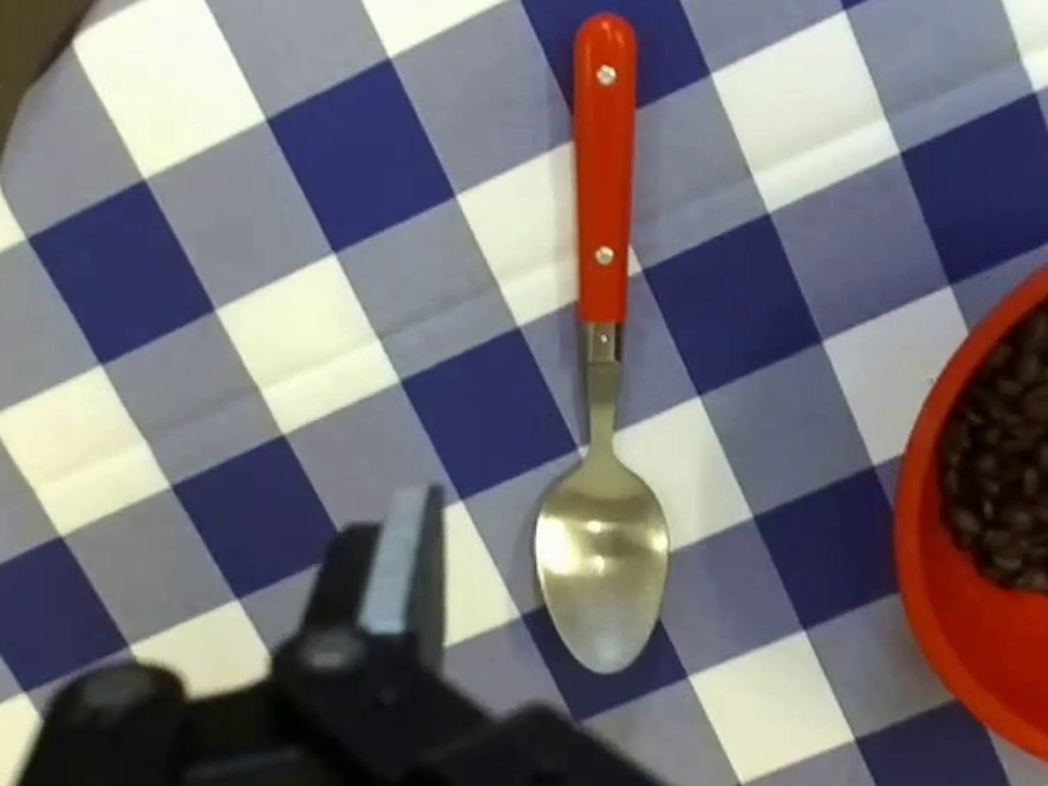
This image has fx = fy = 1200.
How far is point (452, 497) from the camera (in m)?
0.375
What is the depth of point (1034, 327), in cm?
33.1
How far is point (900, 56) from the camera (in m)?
0.338
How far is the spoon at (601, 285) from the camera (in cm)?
36.7
